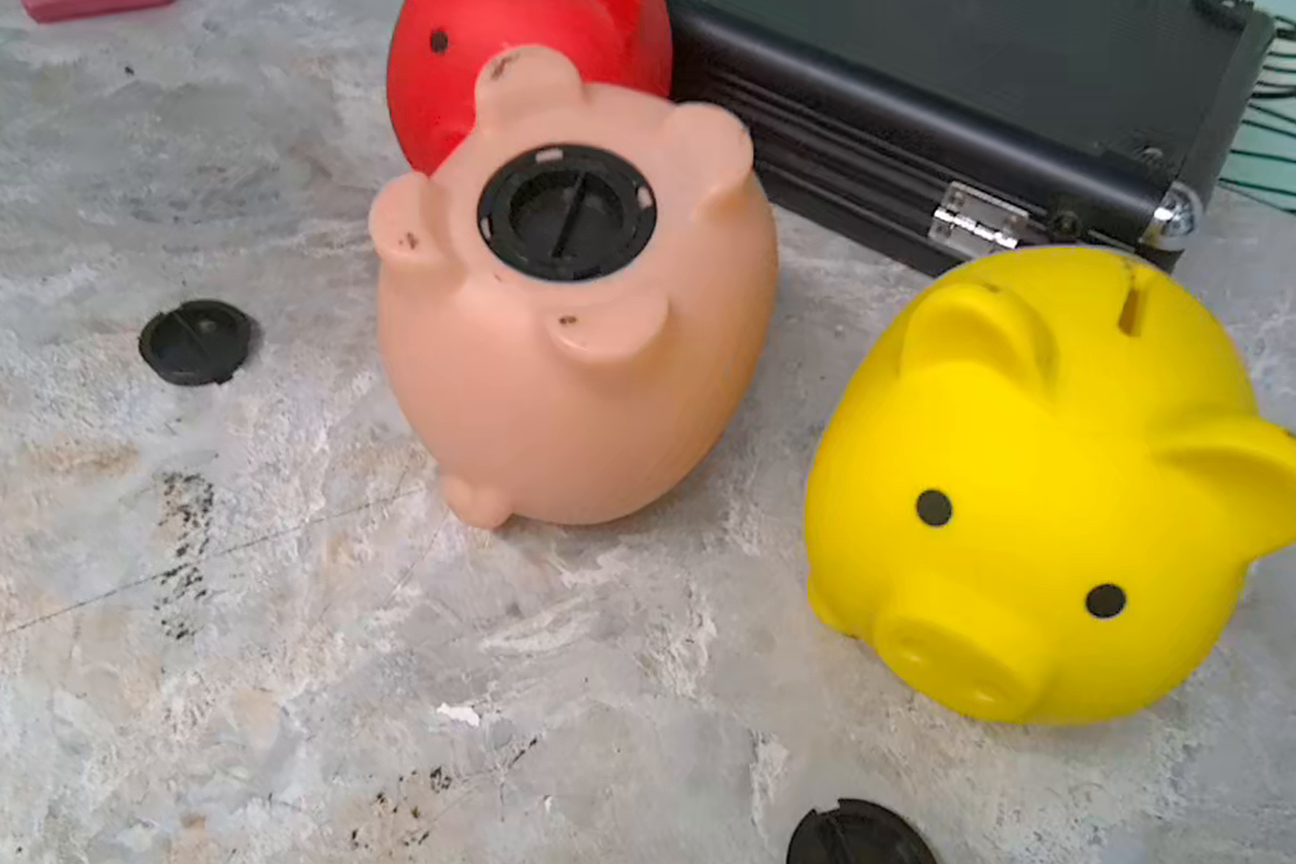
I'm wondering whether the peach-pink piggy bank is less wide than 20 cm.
yes
